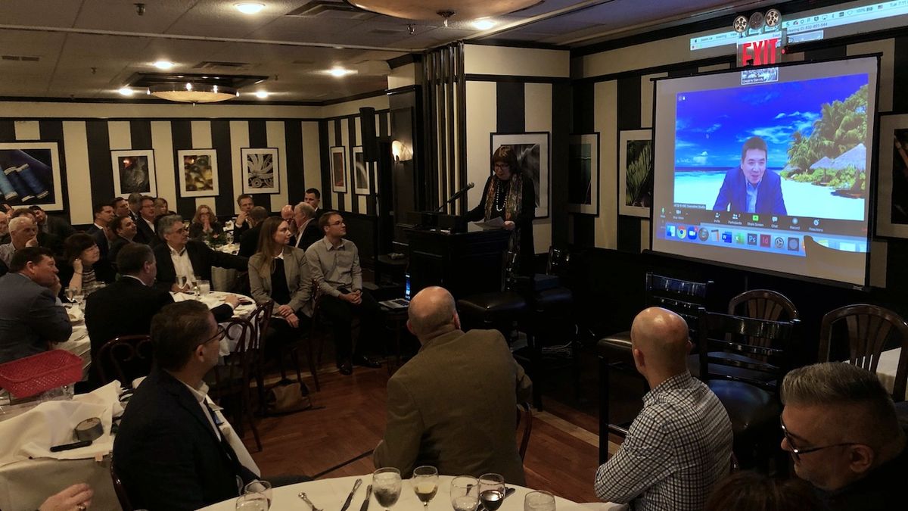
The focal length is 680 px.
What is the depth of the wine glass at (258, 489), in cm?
194.3
